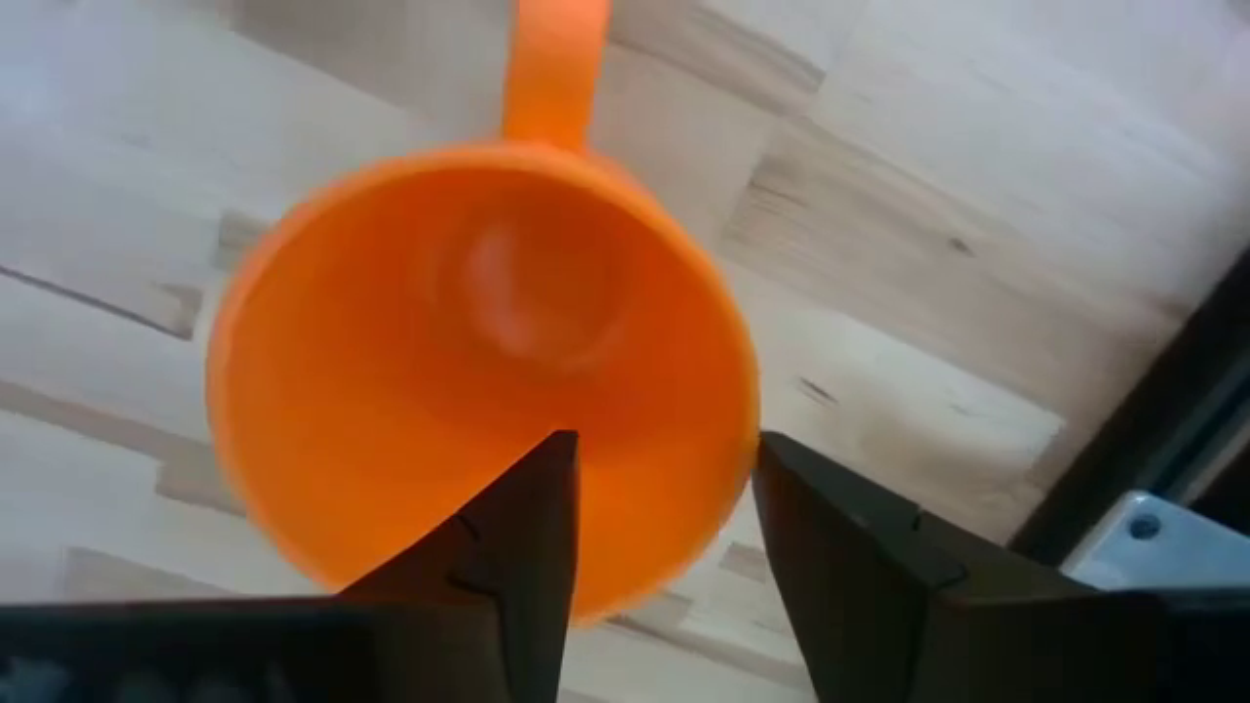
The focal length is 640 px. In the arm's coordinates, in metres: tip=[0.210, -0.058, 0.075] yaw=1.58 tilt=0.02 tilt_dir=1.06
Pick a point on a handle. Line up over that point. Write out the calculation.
Handle: pixel (557, 77)
Going straight down, the gripper lands at: (670, 387)
Gap right in the picture ≈ -0.020 m
Gap up in the picture ≈ 0.060 m
Picture right, in the arm's axes = (cos(yaw), sin(yaw)) = (cos(1.58), sin(1.58)) = (-0.009, 1.000)
Picture up, in the arm's axes = (-sin(yaw), cos(yaw)) = (-1.000, -0.009)
Move = gap right × picture right + gap up × picture up = -0.020 × (-0.009, 1.000) + 0.060 × (-1.000, -0.009) = (-0.060, -0.021) m
Target = tip + move = (0.210, -0.058) + (-0.060, -0.021) = (0.150, -0.079) m
Distance to move = √((-0.060)² + (-0.021)²) = 0.064 m
Already lined up (within 0.02 m)? 0.064 ≥ 0.02, so no
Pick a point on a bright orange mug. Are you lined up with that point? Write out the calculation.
Bright orange mug: pixel (479, 303)
Going straight down, the gripper lands at: (670, 387)
Gap right in the picture ≈ -0.049 m
Gap up in the picture ≈ 0.006 m
Picture right, in the arm's axes = (cos(yaw), sin(yaw)) = (cos(1.58), sin(1.58)) = (-0.009, 1.000)
Picture up, in the arm's axes = (-sin(yaw), cos(yaw)) = (-1.000, -0.009)
Move = gap right × picture right + gap up × picture up = -0.049 × (-0.009, 1.000) + 0.006 × (-1.000, -0.009) = (-0.006, -0.049) m
Target = tip + move = (0.210, -0.058) + (-0.006, -0.049) = (0.204, -0.107) m
Distance to move = √((-0.006)² + (-0.049)²) = 0.049 m
Lined up (within 0.02 m)? 0.049 ≥ 0.02, so no
